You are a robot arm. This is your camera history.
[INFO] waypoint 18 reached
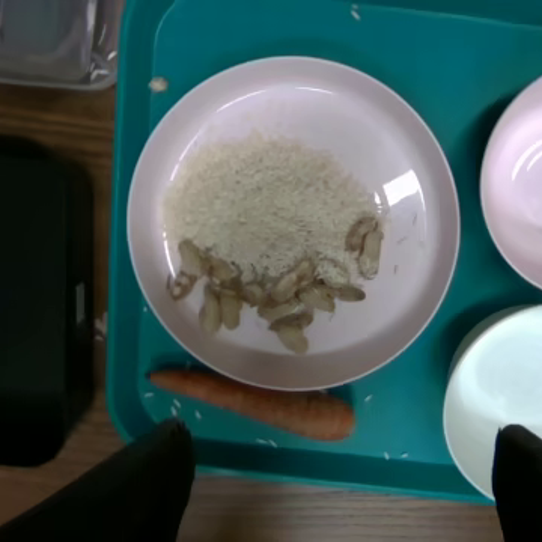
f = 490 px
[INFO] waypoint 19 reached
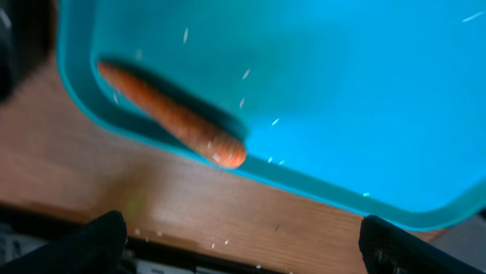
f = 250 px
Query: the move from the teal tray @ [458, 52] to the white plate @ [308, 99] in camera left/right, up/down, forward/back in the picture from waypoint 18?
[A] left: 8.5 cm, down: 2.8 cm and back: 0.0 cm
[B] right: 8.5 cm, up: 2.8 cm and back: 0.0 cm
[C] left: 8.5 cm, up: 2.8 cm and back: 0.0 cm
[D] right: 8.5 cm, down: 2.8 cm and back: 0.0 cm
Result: [A] left: 8.5 cm, down: 2.8 cm and back: 0.0 cm
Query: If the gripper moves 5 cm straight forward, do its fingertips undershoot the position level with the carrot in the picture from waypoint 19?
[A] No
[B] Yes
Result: [B] Yes
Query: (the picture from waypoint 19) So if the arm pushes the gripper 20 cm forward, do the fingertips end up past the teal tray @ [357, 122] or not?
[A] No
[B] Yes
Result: [B] Yes
